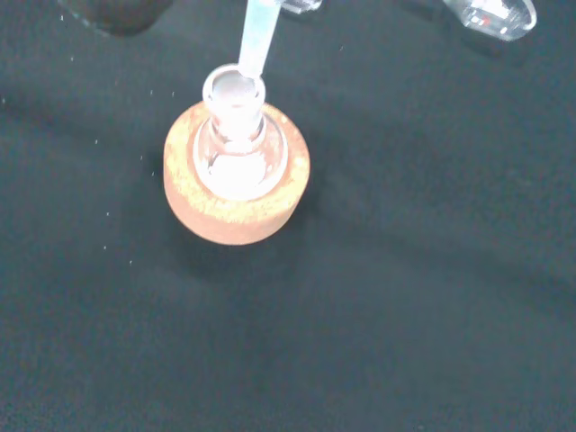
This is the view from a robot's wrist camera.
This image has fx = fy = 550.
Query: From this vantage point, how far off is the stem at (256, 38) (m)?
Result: Seen from the camera, the stem at (256, 38) lies at a depth of 0.226 meters.
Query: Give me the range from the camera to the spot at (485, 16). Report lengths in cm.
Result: In camera coordinates, the spot at (485, 16) has a depth of 41.6 centimeters.
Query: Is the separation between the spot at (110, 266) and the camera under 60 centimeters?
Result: yes
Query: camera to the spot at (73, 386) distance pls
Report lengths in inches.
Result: Along the camera's viewing axis, the spot at (73, 386) is 10.3 inches out.
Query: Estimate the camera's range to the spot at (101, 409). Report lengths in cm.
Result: The spot at (101, 409) has a depth from the camera of 26.1 centimeters.
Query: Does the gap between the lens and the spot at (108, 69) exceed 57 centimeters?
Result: no
